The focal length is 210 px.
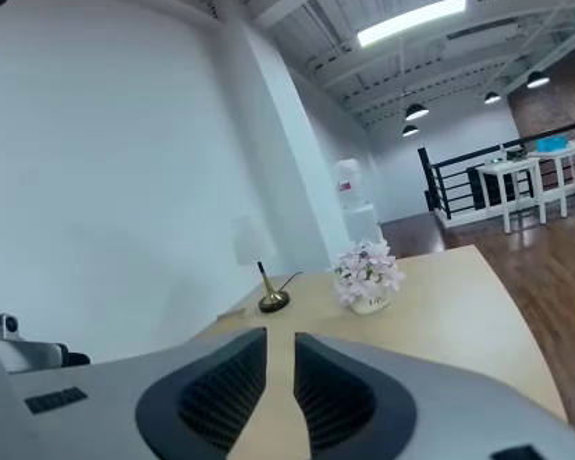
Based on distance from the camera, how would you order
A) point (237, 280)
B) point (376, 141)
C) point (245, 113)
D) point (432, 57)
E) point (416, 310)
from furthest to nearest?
point (376, 141), point (432, 57), point (245, 113), point (237, 280), point (416, 310)

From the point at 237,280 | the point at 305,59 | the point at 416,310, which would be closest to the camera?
the point at 416,310

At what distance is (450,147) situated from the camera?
13.812 ft

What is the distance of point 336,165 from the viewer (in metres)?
1.86

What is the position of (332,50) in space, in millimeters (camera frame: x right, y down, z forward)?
(660, -2548, 2436)

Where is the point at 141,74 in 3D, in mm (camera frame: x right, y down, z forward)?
(-682, -733, 724)

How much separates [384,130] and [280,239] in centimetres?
490.1

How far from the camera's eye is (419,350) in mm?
374

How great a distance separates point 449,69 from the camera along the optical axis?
3.02 metres

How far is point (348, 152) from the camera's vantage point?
3.69 metres

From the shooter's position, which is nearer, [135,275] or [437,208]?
[135,275]

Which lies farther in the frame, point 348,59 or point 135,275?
point 348,59

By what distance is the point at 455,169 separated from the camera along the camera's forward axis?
3620 millimetres

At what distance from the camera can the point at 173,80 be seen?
884 mm

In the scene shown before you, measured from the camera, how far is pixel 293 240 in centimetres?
140.3

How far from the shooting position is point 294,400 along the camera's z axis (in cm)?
36.4

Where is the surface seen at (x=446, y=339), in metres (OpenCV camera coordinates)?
(0.343, 0.235, 0.366)

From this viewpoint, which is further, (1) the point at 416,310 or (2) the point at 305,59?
(2) the point at 305,59

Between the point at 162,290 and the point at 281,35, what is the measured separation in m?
2.82

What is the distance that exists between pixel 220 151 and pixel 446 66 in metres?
4.97

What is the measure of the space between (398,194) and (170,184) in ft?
17.16

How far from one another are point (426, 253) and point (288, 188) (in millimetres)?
2135

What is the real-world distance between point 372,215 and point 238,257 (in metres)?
1.41
